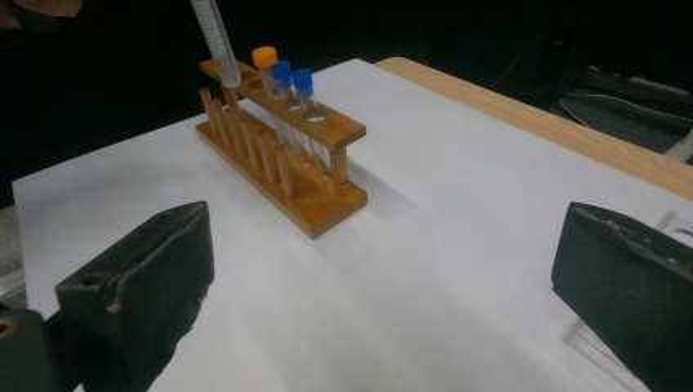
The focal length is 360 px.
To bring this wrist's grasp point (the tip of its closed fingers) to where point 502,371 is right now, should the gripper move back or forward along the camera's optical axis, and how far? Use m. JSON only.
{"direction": "forward", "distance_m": 0.111}

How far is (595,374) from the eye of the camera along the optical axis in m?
0.219

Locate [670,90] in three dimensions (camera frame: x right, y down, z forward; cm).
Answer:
(155.6, -50.2, 169.2)

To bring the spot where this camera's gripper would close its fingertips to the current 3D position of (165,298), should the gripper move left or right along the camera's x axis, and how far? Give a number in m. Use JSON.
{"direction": "left", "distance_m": 0.044}

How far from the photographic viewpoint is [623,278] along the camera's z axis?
0.226ft

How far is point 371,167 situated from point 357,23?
45.56 inches

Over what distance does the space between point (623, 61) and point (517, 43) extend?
34.86 inches

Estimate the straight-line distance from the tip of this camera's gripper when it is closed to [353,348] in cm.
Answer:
15.9

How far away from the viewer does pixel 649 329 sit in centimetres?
6.5

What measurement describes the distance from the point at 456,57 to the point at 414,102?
115.0 cm

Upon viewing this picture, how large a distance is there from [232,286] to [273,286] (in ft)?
0.108

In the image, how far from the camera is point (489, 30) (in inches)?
53.59

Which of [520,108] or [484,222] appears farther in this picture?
[520,108]

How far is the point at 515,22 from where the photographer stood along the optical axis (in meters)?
1.303

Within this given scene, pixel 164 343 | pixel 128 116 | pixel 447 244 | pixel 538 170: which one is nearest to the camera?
pixel 164 343

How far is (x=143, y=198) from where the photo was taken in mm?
366

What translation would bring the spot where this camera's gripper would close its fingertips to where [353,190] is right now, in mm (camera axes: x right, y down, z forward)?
(-1, -11, 224)

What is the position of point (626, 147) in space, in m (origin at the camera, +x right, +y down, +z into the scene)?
(0.336, -0.057, 0.421)

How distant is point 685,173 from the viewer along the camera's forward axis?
38.1 centimetres

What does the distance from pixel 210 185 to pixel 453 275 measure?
0.852ft

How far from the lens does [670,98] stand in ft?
5.384

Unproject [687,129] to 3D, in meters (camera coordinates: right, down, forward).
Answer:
(1.415, -0.272, 1.466)

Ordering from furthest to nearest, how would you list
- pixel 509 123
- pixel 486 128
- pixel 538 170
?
pixel 509 123 → pixel 486 128 → pixel 538 170

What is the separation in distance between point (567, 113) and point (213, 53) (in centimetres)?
175.6

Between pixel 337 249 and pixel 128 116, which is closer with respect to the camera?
pixel 337 249

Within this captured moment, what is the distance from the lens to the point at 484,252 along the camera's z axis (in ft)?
0.963

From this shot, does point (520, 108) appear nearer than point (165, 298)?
No
